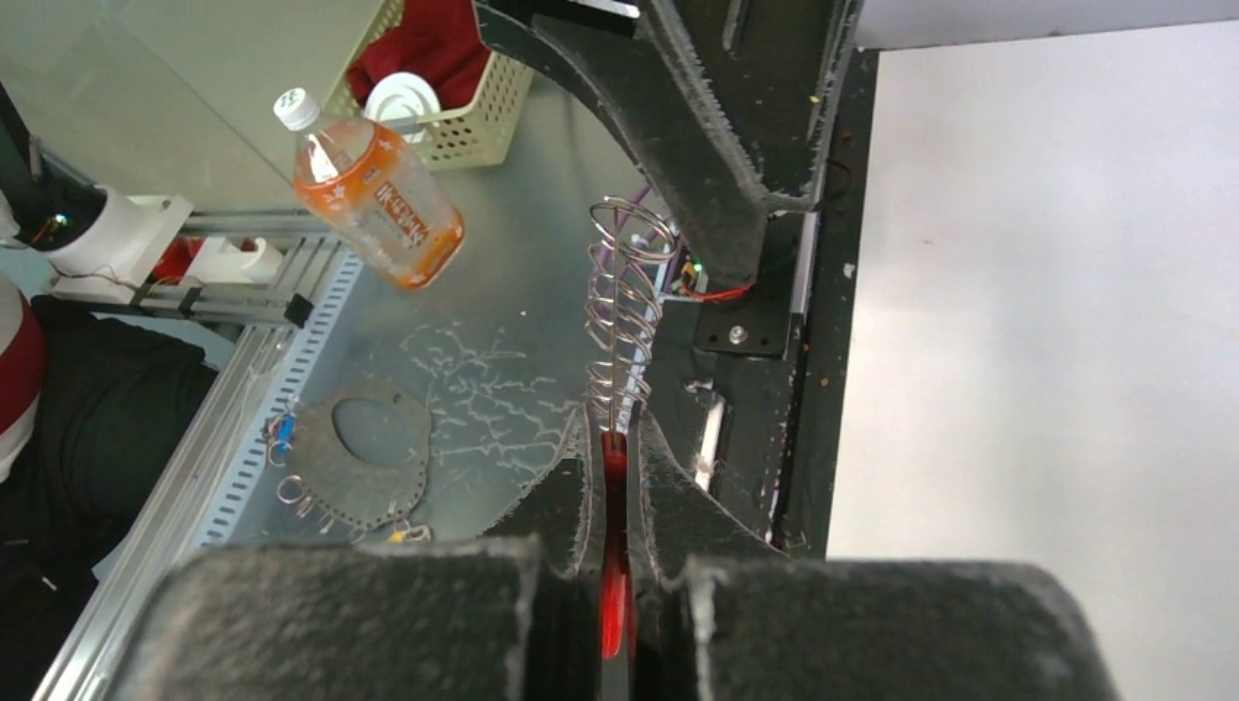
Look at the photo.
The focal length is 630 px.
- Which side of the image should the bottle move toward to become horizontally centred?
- Right
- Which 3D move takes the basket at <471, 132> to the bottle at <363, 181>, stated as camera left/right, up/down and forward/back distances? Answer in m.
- Left by 0.058 meters, down by 0.086 meters and back by 0.131 meters
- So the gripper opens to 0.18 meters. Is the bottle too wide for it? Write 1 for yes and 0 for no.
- 0
